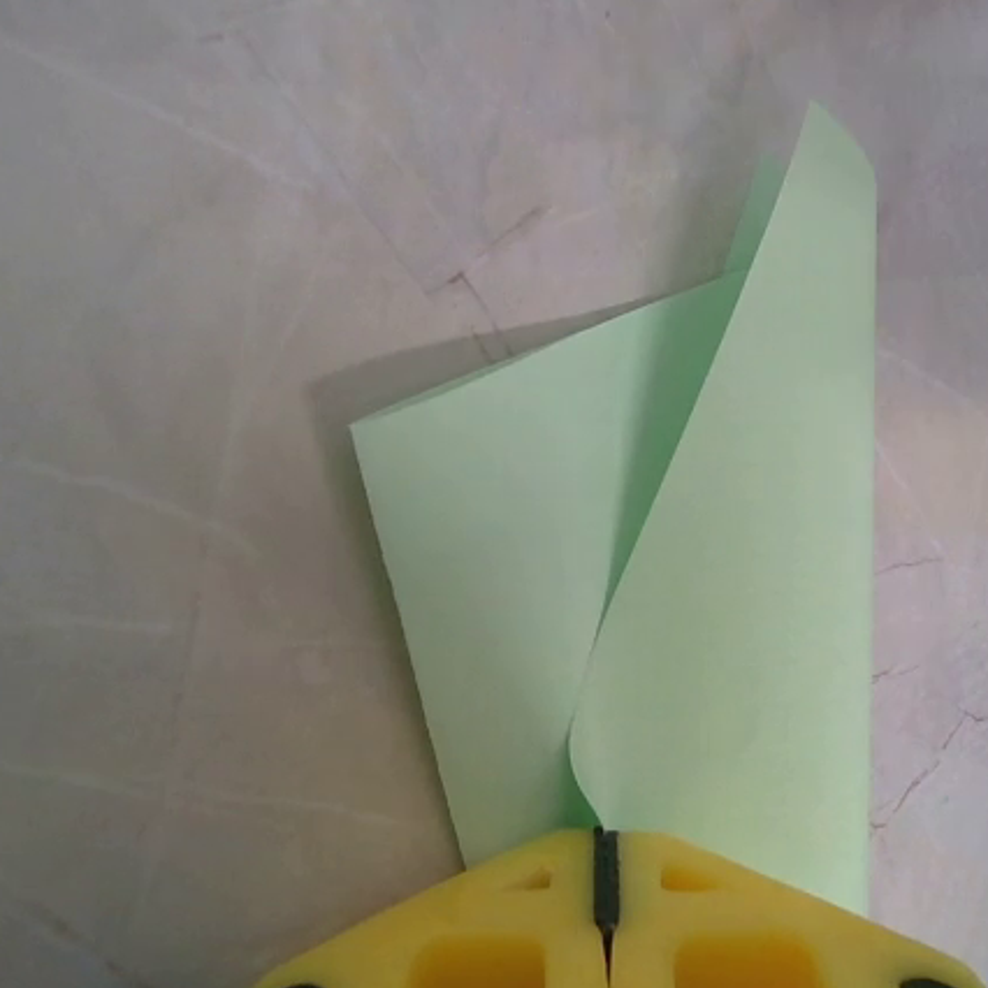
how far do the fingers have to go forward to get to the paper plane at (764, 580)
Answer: Around 0.023 metres forward.
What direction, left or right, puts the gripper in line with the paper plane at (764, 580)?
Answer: Right.
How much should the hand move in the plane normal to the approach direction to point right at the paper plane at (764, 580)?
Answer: Shift 0.018 metres right and 0.022 metres up.
